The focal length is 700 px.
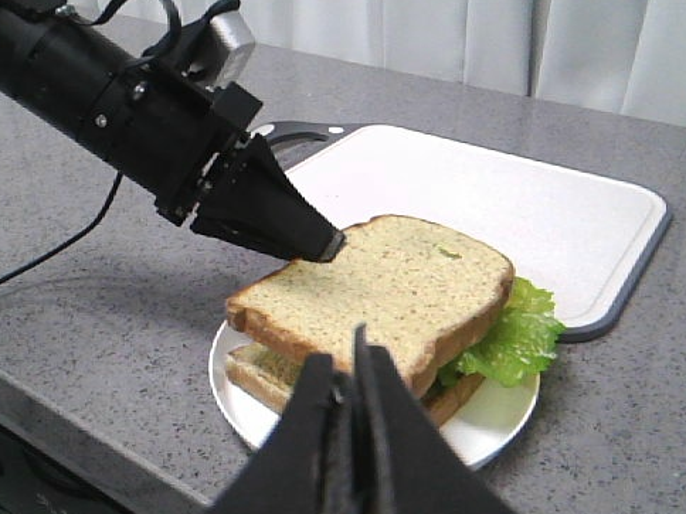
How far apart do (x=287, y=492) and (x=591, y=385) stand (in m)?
0.365

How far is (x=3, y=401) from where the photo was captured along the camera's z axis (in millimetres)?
428

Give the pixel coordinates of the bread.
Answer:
[384, 281]

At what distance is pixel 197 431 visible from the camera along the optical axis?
0.376 metres

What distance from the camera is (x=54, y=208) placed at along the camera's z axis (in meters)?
0.581

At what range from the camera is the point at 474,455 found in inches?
13.92

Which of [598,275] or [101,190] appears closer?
[598,275]

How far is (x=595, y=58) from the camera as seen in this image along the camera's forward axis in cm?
76.3

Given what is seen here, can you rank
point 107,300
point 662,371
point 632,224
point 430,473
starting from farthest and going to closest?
point 632,224, point 107,300, point 662,371, point 430,473

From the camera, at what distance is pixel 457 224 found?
1.800 feet

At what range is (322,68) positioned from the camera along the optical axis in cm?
90.6

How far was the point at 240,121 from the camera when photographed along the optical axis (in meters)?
0.343

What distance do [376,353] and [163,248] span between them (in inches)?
17.40

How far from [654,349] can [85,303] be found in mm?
365

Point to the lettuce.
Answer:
[518, 337]

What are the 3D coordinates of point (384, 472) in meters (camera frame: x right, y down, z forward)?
(0.005, 0.024, 0.079)

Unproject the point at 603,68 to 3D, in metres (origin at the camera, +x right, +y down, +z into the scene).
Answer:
(0.286, -0.208, 0.765)

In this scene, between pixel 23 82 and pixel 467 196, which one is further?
pixel 467 196

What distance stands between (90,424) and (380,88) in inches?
22.73
